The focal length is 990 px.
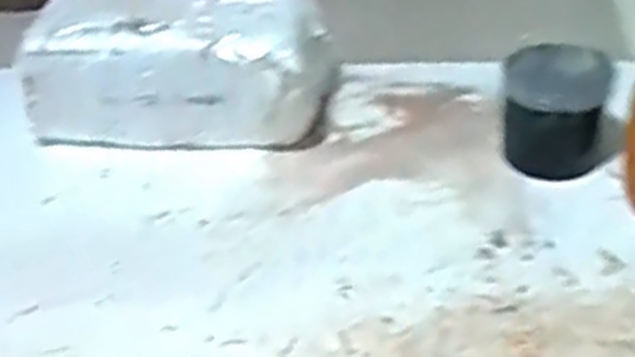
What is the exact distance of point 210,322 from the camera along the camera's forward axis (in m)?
0.67

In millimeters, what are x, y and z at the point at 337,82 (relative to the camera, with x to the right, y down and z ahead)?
(18, -87, 891)

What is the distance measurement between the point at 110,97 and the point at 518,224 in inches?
13.42

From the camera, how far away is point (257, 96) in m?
0.79

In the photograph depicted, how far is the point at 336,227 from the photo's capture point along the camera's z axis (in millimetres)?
734

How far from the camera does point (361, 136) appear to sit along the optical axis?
0.84 meters

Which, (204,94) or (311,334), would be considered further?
(204,94)

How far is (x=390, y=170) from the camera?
0.81 m

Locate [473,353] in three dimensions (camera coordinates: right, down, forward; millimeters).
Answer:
(99, 111, 635)

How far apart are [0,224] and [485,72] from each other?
440 millimetres

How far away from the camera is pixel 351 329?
25.75 inches

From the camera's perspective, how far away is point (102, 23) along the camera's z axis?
796 mm

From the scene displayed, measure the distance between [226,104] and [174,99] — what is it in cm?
4.2

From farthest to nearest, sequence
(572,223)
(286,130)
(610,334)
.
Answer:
(286,130), (572,223), (610,334)

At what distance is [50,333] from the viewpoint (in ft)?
2.19

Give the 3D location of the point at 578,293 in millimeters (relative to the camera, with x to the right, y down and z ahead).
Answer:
(174, 77, 671)

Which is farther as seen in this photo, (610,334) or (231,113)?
(231,113)

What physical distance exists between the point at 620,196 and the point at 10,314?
1.500 feet

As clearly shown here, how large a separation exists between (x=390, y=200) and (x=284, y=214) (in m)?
0.08

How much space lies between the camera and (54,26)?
815 millimetres

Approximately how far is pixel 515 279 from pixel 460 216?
7.9 cm

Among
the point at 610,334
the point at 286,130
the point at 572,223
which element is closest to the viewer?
the point at 610,334

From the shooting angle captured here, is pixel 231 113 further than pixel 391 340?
Yes
